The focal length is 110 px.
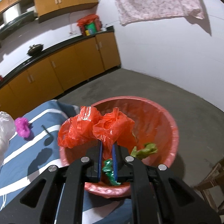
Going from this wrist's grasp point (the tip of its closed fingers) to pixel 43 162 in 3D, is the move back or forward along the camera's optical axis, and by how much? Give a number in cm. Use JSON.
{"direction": "forward", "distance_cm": 6.5}

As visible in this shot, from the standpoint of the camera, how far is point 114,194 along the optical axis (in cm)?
12.8

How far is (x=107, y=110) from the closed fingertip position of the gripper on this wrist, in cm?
22.4

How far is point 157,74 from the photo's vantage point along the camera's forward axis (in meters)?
1.33

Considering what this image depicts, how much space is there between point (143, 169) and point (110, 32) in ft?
6.45

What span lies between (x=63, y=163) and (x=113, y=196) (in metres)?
0.12

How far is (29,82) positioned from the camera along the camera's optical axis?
115.5 cm

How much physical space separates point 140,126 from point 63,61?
1.50 m

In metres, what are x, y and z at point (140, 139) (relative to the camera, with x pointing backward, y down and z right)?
(-0.375, 0.101, 0.106)

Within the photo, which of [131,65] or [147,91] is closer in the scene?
[147,91]

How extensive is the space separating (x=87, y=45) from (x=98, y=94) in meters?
0.83

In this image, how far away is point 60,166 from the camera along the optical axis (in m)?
0.18

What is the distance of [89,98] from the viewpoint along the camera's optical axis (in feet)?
4.45

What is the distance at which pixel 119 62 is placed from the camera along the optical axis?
1862mm

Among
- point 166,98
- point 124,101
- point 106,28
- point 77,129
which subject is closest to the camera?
point 77,129

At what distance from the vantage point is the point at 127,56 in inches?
63.72

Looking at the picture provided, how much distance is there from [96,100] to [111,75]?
2.410 feet

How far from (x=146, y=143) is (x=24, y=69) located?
167.7 centimetres

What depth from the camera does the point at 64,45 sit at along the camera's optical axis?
1.21 metres

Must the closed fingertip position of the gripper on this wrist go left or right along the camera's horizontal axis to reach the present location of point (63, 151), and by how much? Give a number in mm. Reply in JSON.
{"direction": "left", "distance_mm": 103}

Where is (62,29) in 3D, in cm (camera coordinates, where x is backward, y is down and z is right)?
(-140.1, -159.0, -93.1)

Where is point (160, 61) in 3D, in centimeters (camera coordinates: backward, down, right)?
(-115.6, -65.2, 63.4)

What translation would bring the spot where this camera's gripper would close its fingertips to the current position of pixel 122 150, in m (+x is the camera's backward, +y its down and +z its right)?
(0.035, -0.002, 0.014)

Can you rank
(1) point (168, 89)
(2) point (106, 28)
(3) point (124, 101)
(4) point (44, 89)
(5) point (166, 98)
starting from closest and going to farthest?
(3) point (124, 101) → (5) point (166, 98) → (1) point (168, 89) → (4) point (44, 89) → (2) point (106, 28)

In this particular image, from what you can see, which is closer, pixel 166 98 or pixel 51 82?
pixel 166 98

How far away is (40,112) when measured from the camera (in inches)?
15.03

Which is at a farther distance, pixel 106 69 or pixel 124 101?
pixel 106 69
